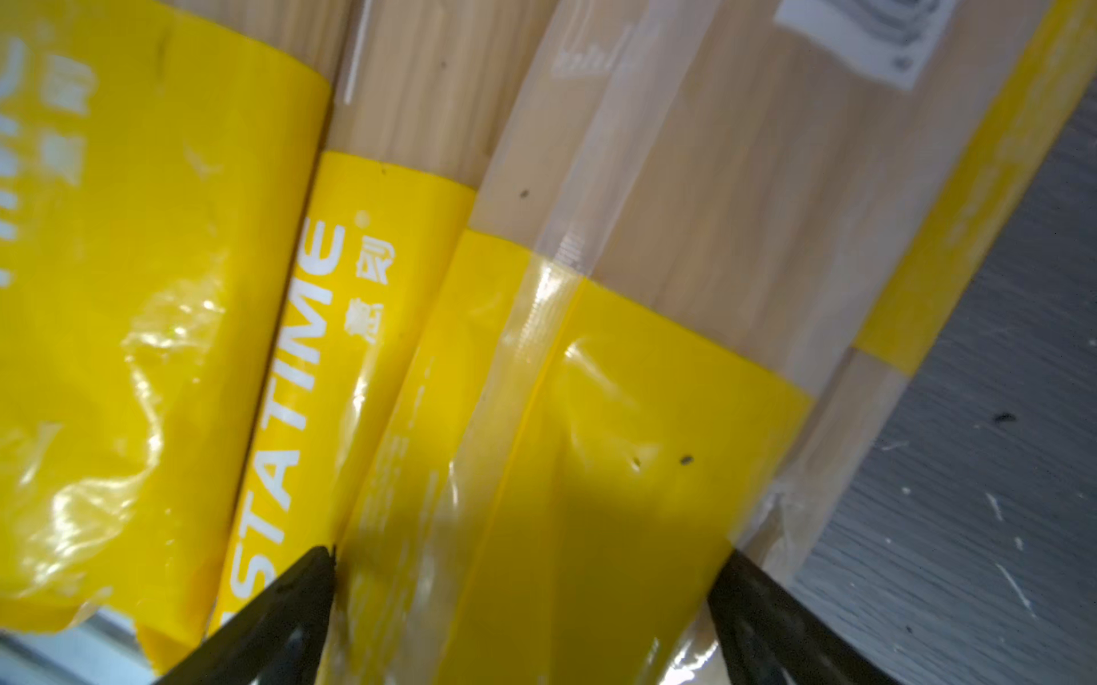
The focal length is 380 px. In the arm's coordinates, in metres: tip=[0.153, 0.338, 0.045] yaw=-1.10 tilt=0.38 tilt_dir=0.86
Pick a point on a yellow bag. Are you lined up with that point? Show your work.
Yellow bag: pixel (593, 474)
Spot straight below the gripper: (520, 564)
Error right in the image ≈ 0.016 m
Error up in the image ≈ 0.031 m
Image right, in the arm's axes = (cos(yaw), sin(yaw)) = (cos(-1.10), sin(-1.10)) = (0.454, -0.891)
Image up, in the arm's axes = (-sin(yaw), cos(yaw)) = (0.891, 0.454)
Move = error right × image right + error up × image up = 0.016 × (0.454, -0.891) + 0.031 × (0.891, 0.454) = (0.035, 0.000) m
Target = tip + move = (0.153, 0.338) + (0.035, 0.000) = (0.188, 0.338) m
Distance to move = √(0.035² + 0.000²) = 0.035 m
Lined up (within 0.02 m)? 0.035 ≥ 0.02, so no
